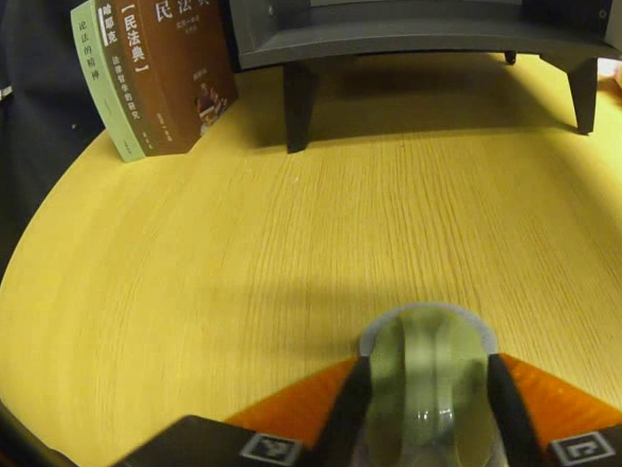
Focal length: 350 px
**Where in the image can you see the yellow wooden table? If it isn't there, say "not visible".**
261,241

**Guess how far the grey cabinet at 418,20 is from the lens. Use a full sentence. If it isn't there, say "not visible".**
Along the camera's viewing axis, the grey cabinet at 418,20 is 10.3 inches out.

